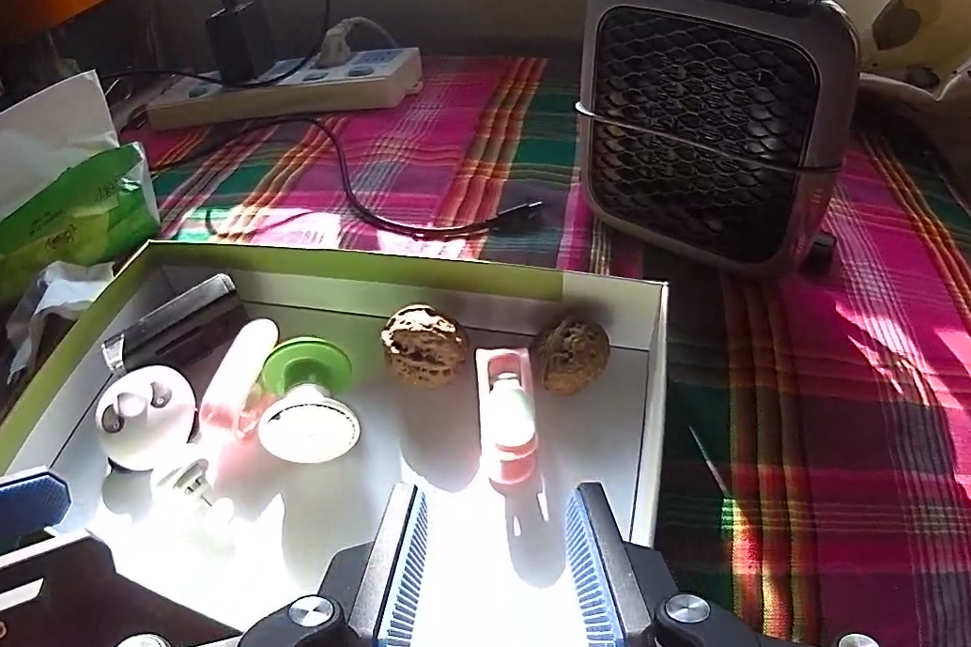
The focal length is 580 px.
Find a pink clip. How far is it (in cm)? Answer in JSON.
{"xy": [508, 413], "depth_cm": 18.0}
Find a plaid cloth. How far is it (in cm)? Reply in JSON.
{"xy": [884, 455], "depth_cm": 18.2}
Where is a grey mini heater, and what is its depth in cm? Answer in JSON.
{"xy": [717, 91], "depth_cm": 19.3}
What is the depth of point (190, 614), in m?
0.129
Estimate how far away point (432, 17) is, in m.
0.508
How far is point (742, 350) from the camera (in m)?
0.222
